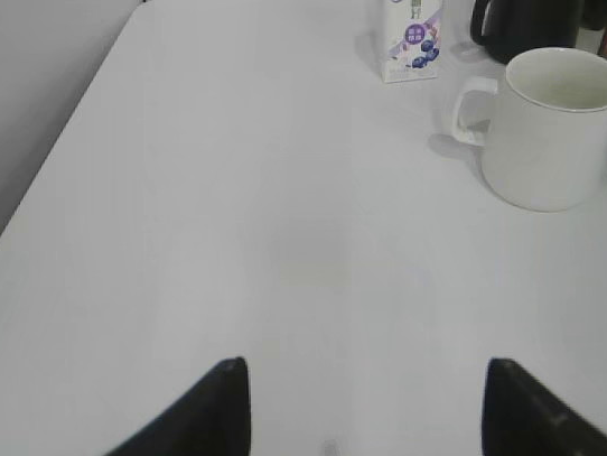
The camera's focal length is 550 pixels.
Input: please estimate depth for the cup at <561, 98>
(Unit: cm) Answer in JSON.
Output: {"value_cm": 42.5}
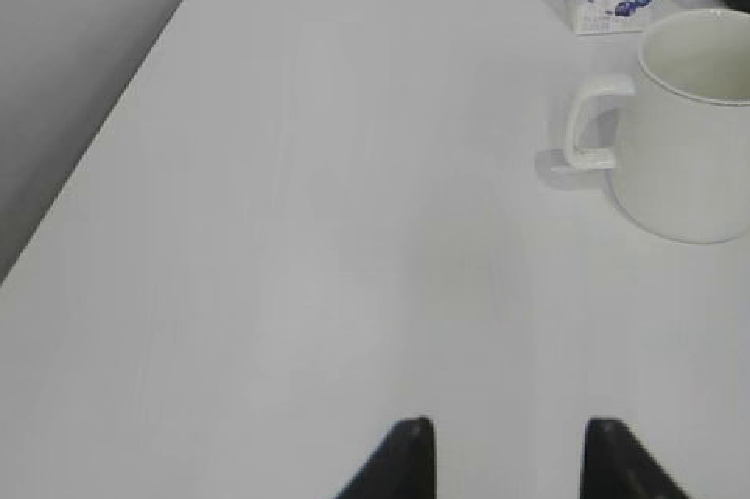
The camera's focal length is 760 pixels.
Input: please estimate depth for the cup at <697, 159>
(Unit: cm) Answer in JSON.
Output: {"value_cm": 36.2}
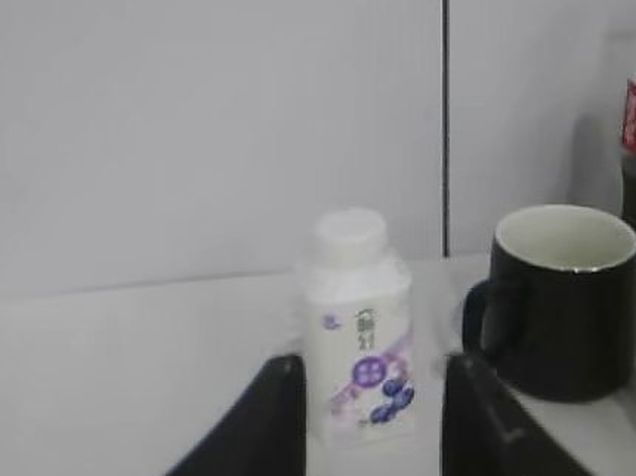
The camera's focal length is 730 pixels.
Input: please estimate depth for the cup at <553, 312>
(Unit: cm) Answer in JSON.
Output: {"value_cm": 40.1}
